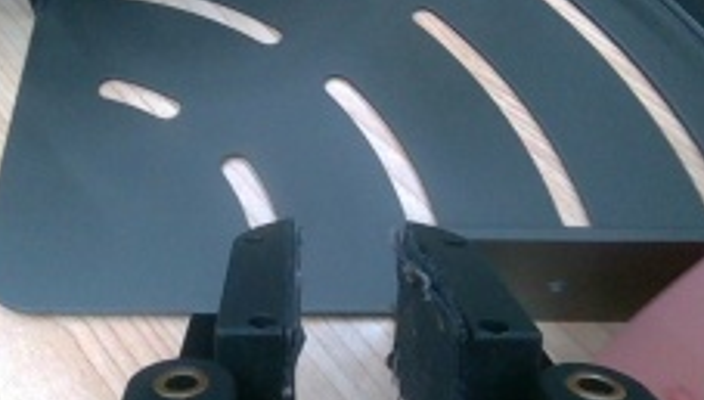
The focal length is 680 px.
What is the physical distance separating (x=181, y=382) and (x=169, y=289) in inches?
3.74

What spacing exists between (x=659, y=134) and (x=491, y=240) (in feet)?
0.359

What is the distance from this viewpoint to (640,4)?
0.228 metres

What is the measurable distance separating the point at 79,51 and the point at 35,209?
0.181ft

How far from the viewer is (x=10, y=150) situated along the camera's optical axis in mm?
176

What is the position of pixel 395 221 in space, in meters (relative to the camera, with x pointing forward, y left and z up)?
(0.176, -0.011, -0.006)

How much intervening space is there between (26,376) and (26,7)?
0.121 metres

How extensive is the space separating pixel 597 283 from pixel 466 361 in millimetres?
80

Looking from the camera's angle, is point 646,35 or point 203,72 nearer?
point 203,72

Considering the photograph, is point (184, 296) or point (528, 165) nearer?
point (184, 296)

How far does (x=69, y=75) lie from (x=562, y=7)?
15.4 cm

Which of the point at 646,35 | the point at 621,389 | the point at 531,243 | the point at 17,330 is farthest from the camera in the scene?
the point at 646,35

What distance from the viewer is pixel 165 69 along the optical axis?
0.644 feet

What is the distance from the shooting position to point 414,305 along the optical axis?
97 mm

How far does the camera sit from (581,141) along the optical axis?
0.648ft

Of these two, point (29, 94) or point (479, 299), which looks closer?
point (479, 299)

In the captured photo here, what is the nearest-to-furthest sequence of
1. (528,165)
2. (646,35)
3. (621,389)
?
(621,389) < (528,165) < (646,35)

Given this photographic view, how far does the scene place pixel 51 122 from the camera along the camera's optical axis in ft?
0.597

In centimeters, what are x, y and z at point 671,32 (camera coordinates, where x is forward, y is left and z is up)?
(22.2, -9.7, 5.1)

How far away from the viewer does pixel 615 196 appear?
18.8 centimetres

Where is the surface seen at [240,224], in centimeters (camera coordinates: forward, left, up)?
(17.1, 2.9, -0.6)

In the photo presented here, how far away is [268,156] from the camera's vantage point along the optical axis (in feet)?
0.601

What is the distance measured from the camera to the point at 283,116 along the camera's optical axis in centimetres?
19.1
